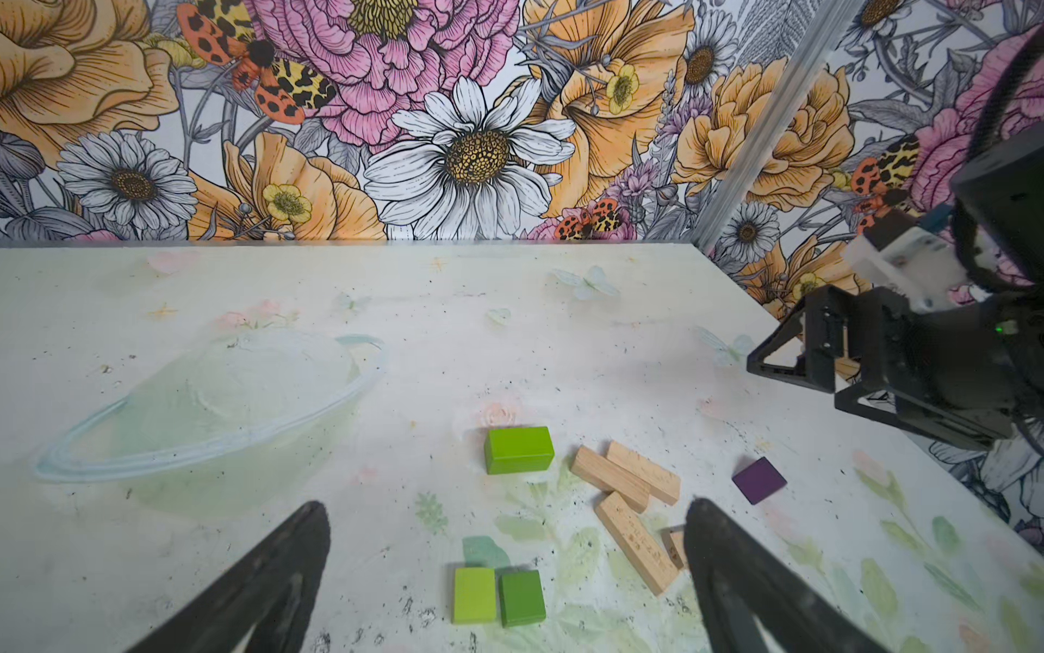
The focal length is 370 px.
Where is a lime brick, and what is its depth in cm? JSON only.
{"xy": [520, 450], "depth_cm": 34.0}
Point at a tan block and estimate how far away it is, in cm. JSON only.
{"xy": [665, 484], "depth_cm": 36.6}
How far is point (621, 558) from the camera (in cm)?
32.0
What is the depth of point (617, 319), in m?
0.563
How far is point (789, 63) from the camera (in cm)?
65.3
